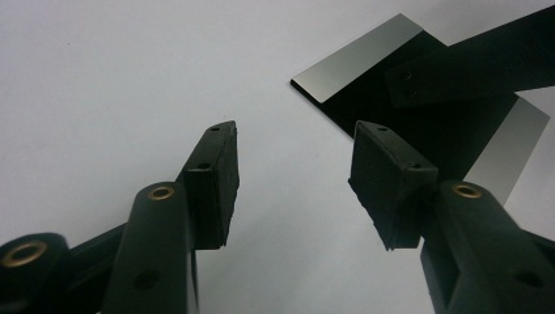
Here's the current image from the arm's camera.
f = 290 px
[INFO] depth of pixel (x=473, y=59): 6.8in
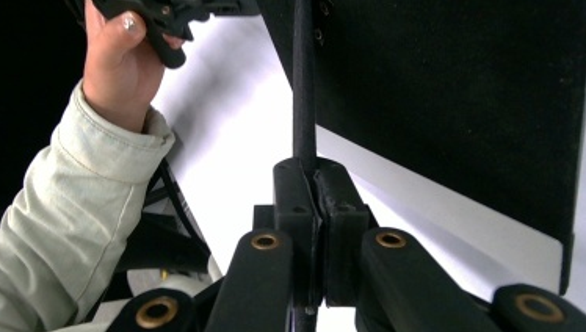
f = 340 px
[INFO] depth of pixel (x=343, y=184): 3.6in
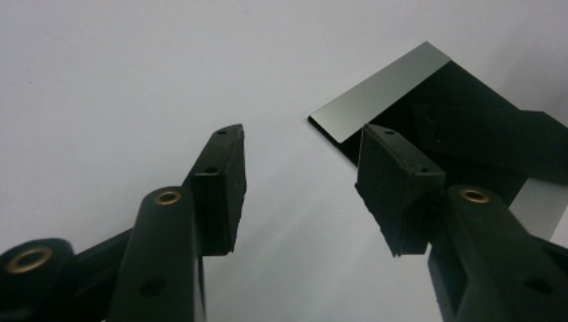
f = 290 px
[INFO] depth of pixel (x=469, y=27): 12.3in
